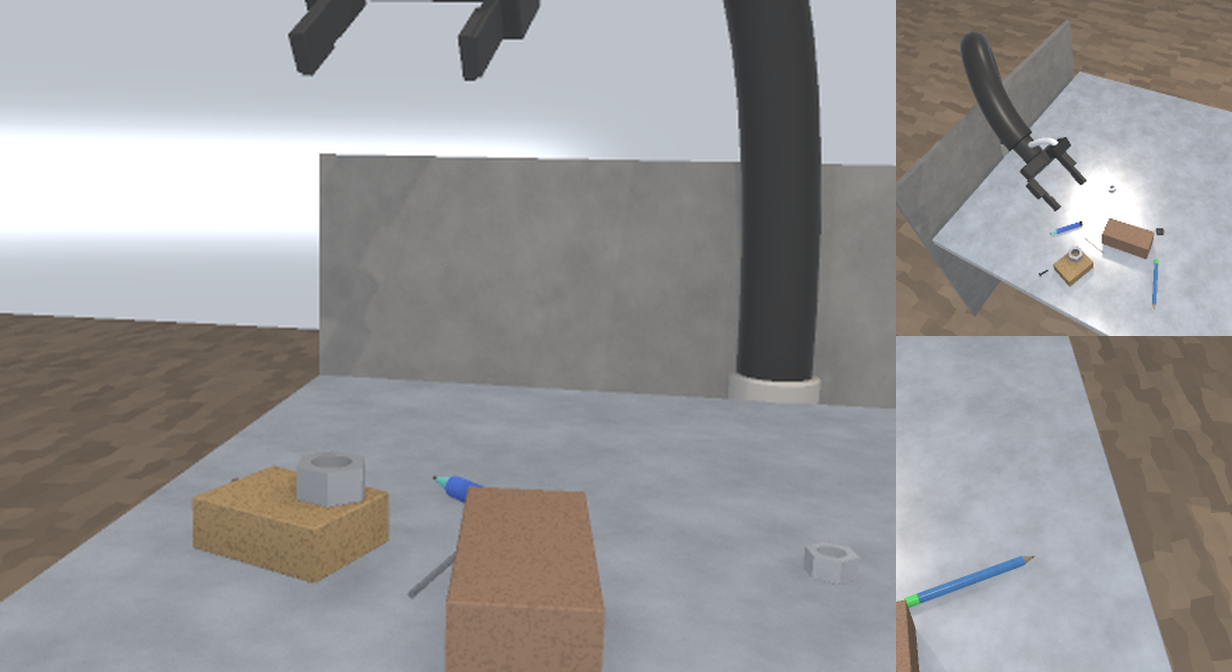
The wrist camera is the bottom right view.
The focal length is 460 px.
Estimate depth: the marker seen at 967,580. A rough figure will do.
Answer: Roughly 18 inches.
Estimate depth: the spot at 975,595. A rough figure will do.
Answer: Roughly 18 inches.
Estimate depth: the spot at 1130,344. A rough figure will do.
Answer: Roughly 84 inches.
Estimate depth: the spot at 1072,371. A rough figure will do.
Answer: Roughly 29 inches.
